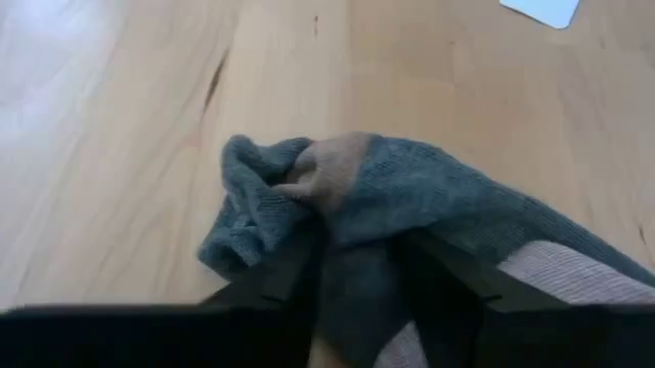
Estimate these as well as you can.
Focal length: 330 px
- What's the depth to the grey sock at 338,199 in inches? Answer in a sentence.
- The photo places the grey sock at 338,199 at a depth of 4 inches.
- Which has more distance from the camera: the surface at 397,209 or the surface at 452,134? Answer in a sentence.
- Of the surface at 452,134 and the surface at 397,209, the one farther from the camera is the surface at 452,134.
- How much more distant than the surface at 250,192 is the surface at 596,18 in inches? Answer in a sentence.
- Subtracting the depth of the surface at 250,192 from that of the surface at 596,18 gives 2 inches.
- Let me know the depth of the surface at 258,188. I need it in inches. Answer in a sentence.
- From the lens, the surface at 258,188 is about 4 inches away.
